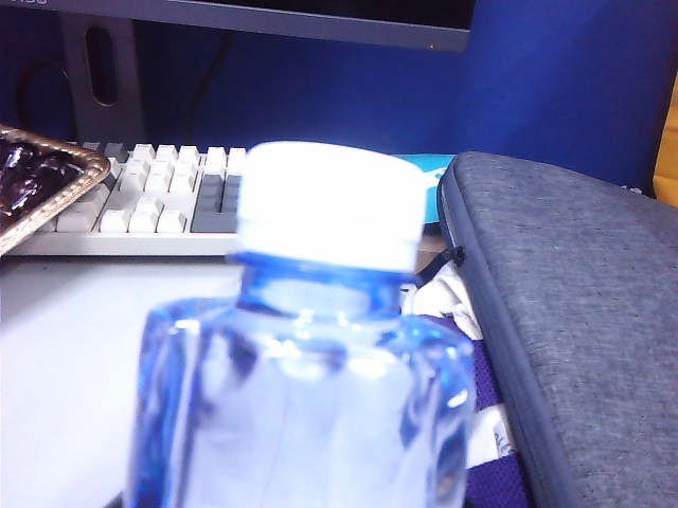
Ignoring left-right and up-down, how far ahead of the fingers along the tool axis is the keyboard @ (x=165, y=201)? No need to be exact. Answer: 30 centimeters
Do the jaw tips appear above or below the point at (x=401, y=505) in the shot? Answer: above
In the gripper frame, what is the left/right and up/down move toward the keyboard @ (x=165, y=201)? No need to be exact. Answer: left 14 centimeters; down 9 centimeters
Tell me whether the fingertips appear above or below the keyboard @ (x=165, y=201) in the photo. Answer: below
